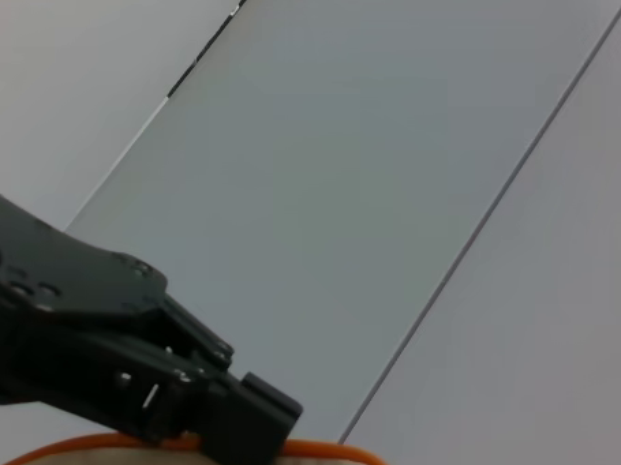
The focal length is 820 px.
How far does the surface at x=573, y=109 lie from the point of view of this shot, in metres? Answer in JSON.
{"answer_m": 0.615}
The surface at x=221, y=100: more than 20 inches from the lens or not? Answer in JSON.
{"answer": true}
